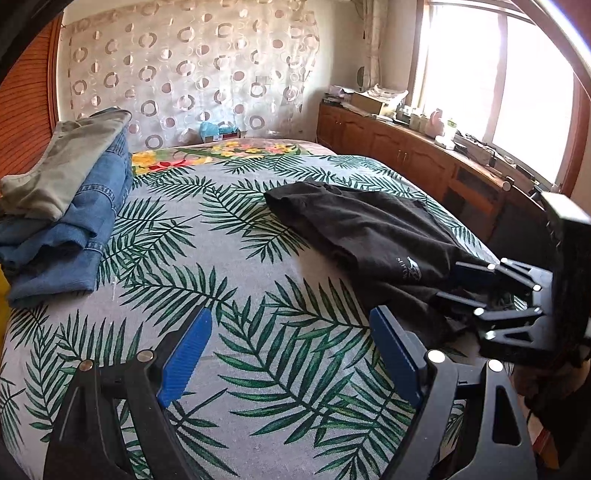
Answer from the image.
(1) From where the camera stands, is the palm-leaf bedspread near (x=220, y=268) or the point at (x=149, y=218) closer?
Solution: the palm-leaf bedspread near (x=220, y=268)
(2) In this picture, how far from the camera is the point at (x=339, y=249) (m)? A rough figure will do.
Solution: 0.22 m
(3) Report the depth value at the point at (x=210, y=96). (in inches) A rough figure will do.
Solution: 62 in
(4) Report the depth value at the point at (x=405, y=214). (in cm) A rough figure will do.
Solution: 30 cm
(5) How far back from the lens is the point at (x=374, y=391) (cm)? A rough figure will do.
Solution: 13 cm
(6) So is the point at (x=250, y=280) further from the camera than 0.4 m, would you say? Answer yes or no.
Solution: no
